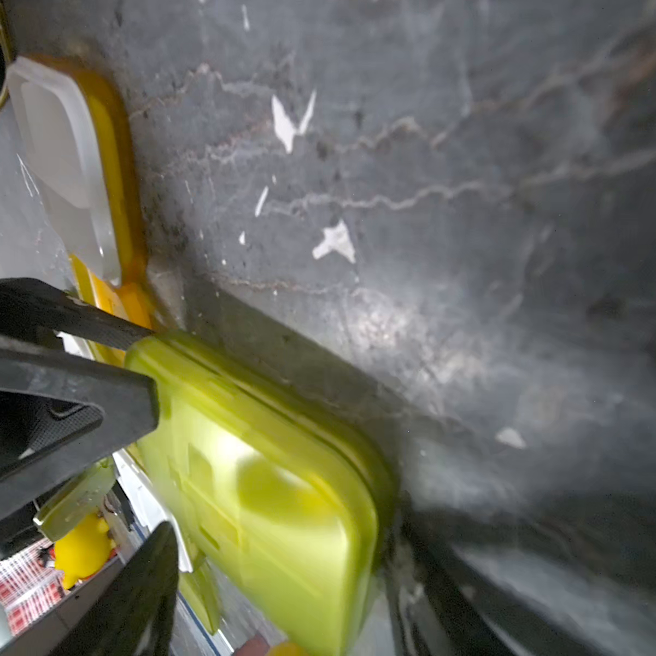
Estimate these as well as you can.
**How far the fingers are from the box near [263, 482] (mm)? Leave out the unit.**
15

